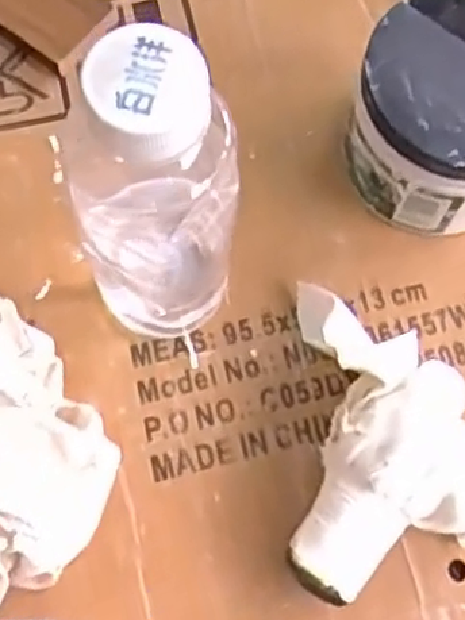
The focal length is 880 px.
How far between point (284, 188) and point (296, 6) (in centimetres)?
9.6

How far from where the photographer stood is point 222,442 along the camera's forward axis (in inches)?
14.64

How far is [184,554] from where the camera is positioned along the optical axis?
362 millimetres

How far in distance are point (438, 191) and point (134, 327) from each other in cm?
13.9

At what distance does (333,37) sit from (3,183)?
0.559 ft

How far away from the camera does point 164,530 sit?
364 mm

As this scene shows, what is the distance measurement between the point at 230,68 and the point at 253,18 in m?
0.029

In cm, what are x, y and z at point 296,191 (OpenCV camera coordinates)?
(2.9, -5.4, 39.5)

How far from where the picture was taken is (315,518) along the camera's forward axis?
1.117 ft

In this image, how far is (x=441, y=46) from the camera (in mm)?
331

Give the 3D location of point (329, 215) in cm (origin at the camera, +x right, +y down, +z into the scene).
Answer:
(4.4, -4.3, 39.4)

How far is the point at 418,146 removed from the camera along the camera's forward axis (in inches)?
12.72

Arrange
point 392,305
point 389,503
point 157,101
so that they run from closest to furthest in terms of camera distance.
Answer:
point 157,101 → point 389,503 → point 392,305

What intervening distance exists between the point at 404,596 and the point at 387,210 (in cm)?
15.1

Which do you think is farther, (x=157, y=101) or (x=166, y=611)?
(x=166, y=611)

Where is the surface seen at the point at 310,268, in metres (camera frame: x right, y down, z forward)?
(0.035, -0.019, 0.392)

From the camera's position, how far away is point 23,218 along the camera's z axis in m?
0.396

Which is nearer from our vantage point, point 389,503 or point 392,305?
point 389,503

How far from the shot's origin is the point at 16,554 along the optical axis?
1.111 ft

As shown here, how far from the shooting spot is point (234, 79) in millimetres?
412

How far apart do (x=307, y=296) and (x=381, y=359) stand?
50 mm

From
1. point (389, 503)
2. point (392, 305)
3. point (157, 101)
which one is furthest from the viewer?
point (392, 305)

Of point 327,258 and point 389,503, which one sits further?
point 327,258
